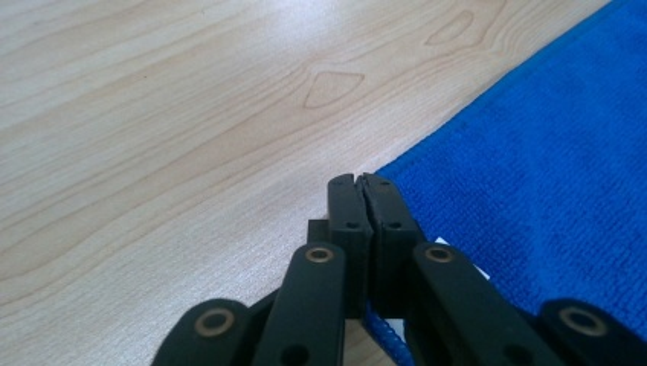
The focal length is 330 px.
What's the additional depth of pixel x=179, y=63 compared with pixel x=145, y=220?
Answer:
2.7 centimeters
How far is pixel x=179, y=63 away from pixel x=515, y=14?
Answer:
16.7 centimeters
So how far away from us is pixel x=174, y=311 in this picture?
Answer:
10.1 centimeters
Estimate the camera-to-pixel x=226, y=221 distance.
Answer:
11.3 centimeters
